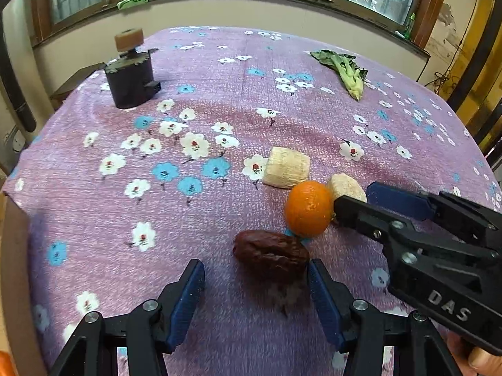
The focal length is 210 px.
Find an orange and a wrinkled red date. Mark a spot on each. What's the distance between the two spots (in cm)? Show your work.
Orange: pixel (309, 206), depth ≈ 12.2 cm
Wrinkled red date: pixel (276, 256), depth ≈ 11.5 cm
Gap in the image plane ≈ 3.4 cm
Depth gap = 12.2 - 11.5 = 0.7 cm
Straight-line distance = √(gap in the image plane² + depth gap²) = √(3.4² + 0.7²) = 3.5 cm
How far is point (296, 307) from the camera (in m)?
0.12
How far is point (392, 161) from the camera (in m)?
0.20
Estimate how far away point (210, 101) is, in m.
0.20
